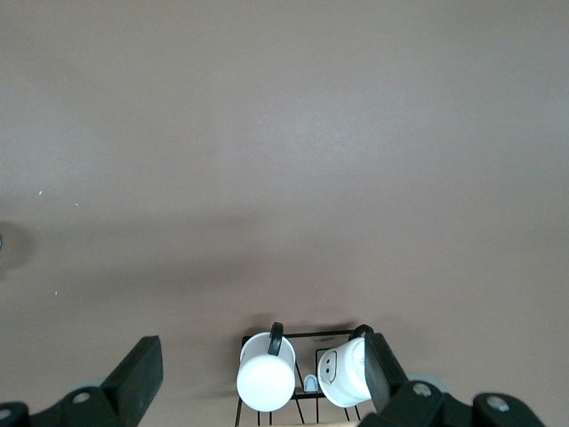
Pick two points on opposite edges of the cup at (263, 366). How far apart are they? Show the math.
Real size ≈ 8.0 cm
Endpoints: (240, 366), (293, 366)
Size in pixels = 293 - 240 = 53 px
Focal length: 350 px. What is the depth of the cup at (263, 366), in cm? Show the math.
Distance = focal length × real size / size in pixels = 350 × 8.0 / 53 = 52.8 cm
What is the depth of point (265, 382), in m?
0.503
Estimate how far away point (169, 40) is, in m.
0.572
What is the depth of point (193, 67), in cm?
58.0
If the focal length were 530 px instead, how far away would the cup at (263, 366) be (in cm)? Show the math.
Distance = focal length × real size / size in pixels = 530 × 8.0 / 53 = 80.0 cm
